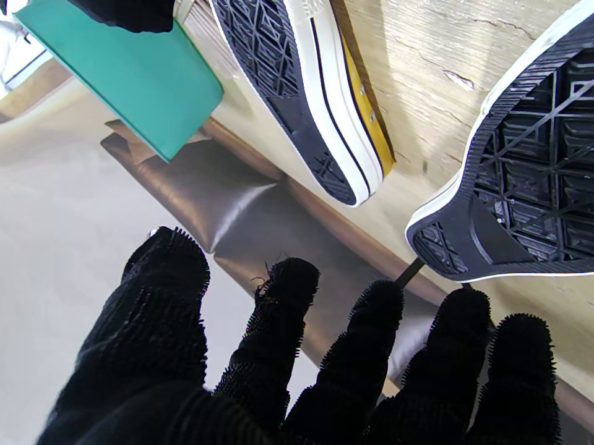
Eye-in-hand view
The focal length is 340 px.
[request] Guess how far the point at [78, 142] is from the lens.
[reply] Around 740 mm.
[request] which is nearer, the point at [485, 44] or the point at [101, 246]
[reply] The point at [485, 44], by the look of it.
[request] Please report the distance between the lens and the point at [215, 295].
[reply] 628 mm.
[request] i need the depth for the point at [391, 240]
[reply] 504 mm, roughly.
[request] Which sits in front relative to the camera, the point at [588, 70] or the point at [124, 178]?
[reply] The point at [588, 70] is closer to the camera.
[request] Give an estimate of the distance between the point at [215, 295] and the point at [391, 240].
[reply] Around 336 mm, point to point.
